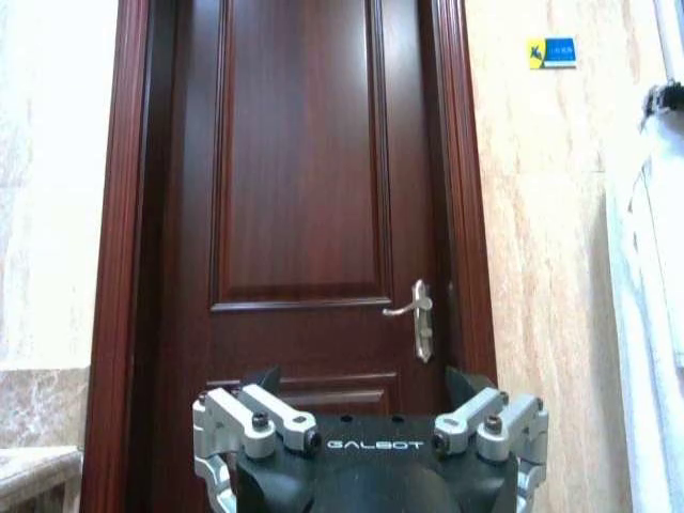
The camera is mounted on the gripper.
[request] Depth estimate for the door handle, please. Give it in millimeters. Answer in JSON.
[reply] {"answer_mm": 845}
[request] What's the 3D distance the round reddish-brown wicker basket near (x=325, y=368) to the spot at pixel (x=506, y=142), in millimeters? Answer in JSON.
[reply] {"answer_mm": null}
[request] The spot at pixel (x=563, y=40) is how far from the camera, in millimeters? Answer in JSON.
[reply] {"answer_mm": 878}
